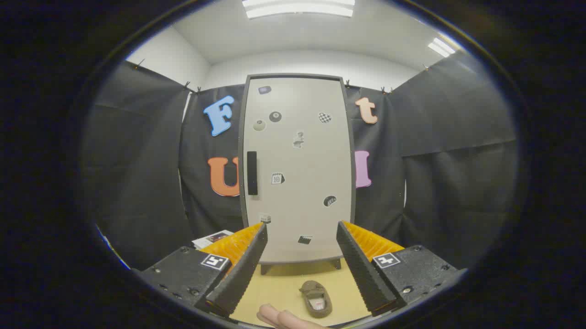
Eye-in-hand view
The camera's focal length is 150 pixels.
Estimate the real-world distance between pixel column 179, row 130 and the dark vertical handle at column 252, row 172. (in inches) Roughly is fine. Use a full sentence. The real-world distance between pixel column 179, row 130 and the dark vertical handle at column 252, row 172 is approximately 40 in.
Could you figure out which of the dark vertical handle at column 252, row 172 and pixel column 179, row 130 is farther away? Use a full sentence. Comparing pixel column 179, row 130 and the dark vertical handle at column 252, row 172, the more distant object is pixel column 179, row 130.
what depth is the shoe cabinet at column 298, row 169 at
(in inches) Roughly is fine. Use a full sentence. The depth of the shoe cabinet at column 298, row 169 is 18 in.
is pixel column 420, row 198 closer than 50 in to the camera Yes
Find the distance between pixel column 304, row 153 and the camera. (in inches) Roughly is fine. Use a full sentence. Seen from the camera, pixel column 304, row 153 lies at a depth of 18 in.
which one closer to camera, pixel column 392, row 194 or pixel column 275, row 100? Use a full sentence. The nearer to the camera, of pixel column 392, row 194 and pixel column 275, row 100, is pixel column 275, row 100.
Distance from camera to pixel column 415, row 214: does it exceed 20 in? Yes
